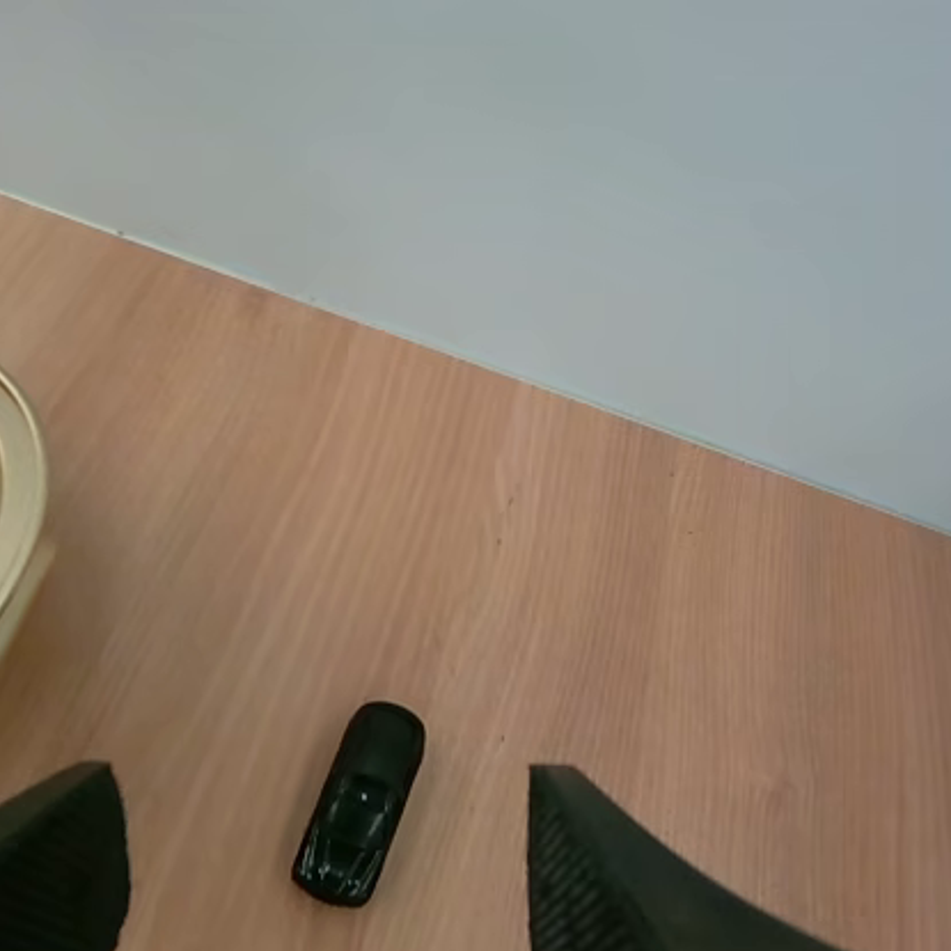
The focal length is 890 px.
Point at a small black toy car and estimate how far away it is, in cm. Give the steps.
Pixel: (367, 784)
Edges: (325, 899), (396, 705)
Span in pixels = sqrt((396 - 325)^2 + (899 - 705)^2) = 207 px
True span: about 6.7 cm
Depth = focal length * true span / span in pixels = 890 * 6.7 / 207 = 28.8 cm
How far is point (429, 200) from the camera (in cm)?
37.0
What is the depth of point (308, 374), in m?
0.404
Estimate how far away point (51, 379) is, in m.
0.371
